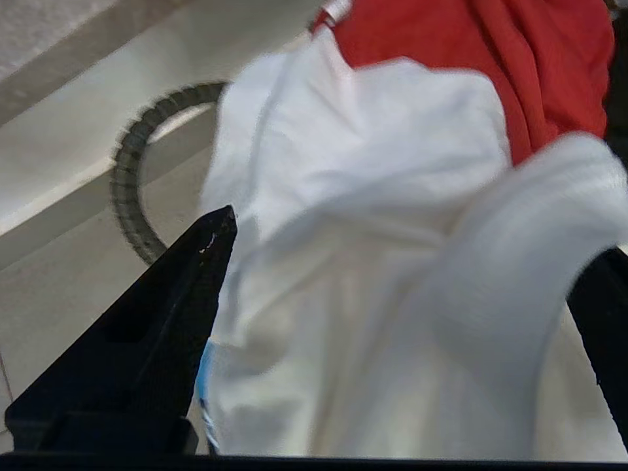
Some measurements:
the surface at (555,65) z-depth ... 17 cm.
viewer distance to the surface at (71,400) ... 7 cm.
nearer the camera, the surface at (20,107) or the surface at (494,101) ... The surface at (494,101).
the surface at (20,107) ↔ the surface at (323,108) distance ... 38 cm.
the surface at (54,53) to the surface at (71,400) dist ... 41 cm.
camera-to-surface at (174,30) distance ... 43 cm.
estimated 3D distance, the surface at (494,101) to the surface at (555,65) ... 3 cm.
